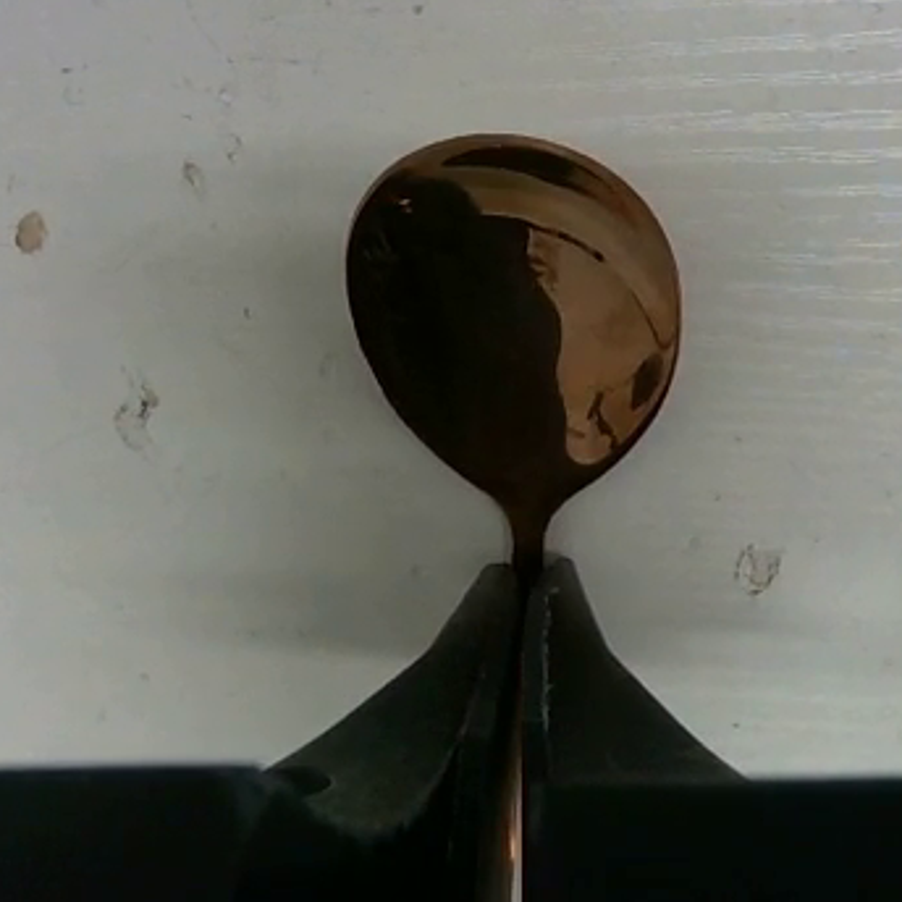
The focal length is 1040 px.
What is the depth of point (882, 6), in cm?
11.6
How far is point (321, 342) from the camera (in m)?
0.137
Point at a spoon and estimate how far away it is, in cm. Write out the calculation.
Position in the image: (515, 318)
Edges: (407, 157), (628, 450)
Size in pixels = √((628 − 407)² + (450 − 157)²) = 367 px
Physical size ≈ 4.5 cm
Distance = focal length × physical size / size in pixels = 1040 × 4.5 / 367 = 12.8 cm
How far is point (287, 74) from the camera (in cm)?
12.4
